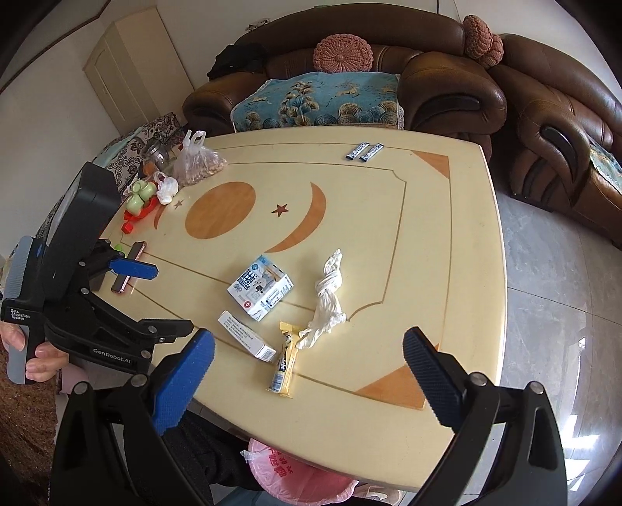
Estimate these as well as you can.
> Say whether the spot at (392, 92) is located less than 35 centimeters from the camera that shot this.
no
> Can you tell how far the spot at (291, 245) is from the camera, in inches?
approximately 17.4 inches
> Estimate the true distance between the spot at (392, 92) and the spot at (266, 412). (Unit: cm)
approximately 122.3 centimeters
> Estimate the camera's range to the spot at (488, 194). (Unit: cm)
approximately 40.2 centimeters
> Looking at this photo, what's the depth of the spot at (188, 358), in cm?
approximately 8.6 centimeters
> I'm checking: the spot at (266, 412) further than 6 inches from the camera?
yes
